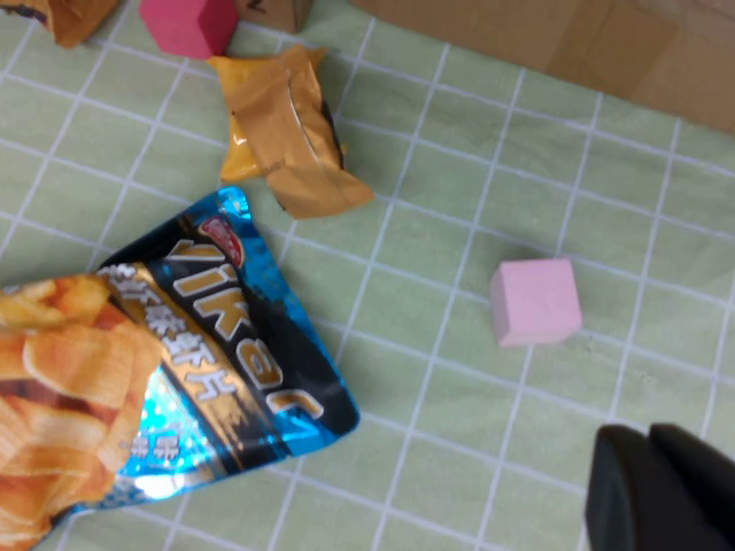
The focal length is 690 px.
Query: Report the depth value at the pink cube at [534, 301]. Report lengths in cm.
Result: Around 35.2 centimeters.
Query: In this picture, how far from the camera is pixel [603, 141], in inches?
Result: 16.6 inches or so.
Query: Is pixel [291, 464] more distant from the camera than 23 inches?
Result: No
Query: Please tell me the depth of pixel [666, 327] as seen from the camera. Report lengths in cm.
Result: I'd say 38.8 centimeters.
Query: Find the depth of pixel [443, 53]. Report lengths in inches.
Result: It's 17.1 inches away.
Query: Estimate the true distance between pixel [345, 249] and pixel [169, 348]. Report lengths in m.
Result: Best guess: 0.119 meters.
